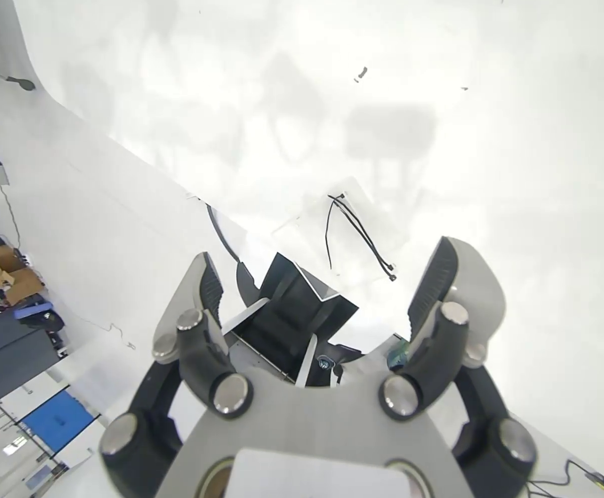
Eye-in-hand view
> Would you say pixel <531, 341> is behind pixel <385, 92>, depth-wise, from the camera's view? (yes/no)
Yes.
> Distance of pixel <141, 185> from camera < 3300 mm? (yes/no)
Yes.
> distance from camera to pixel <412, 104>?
162 mm.
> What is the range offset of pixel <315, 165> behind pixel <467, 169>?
57 mm.
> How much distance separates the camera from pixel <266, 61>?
198 mm.
